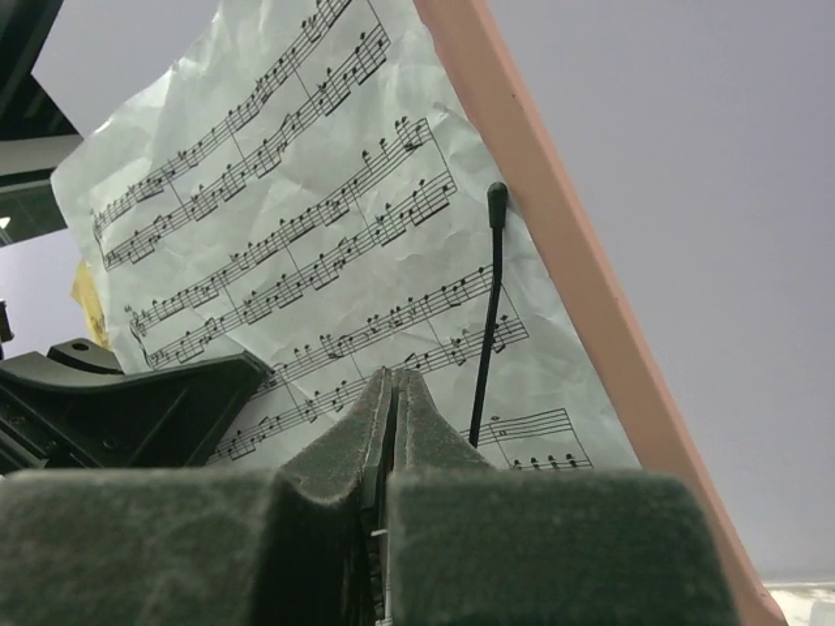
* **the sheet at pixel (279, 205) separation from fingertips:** 8.6 cm
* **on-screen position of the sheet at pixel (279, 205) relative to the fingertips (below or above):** above
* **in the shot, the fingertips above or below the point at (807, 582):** above
